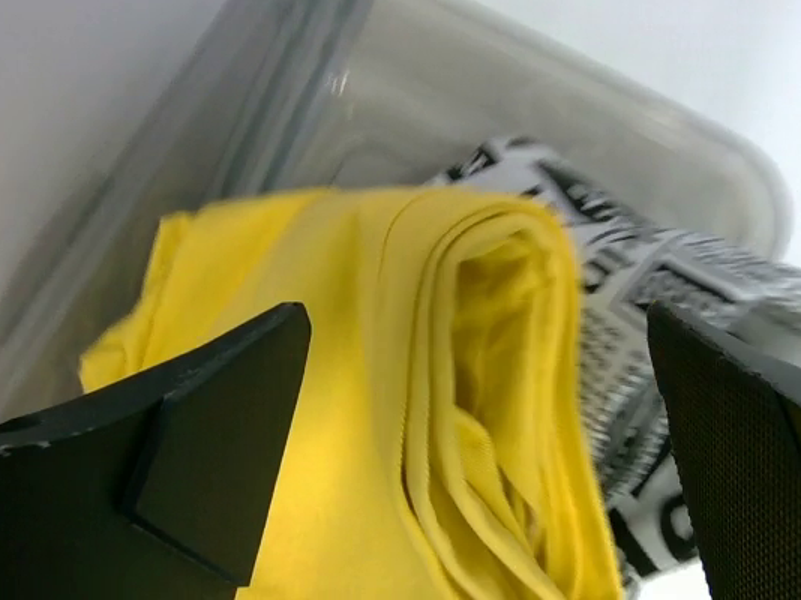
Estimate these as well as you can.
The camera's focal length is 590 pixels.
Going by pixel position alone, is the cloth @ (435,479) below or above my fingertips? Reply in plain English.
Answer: The cloth @ (435,479) appears below the fingertips in the image.
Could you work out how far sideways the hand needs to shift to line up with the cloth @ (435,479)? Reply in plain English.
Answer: Centering the tool tip on the cloth @ (435,479) calls for a sideways translation of 0.011 m left.
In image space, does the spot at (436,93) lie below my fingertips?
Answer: No.
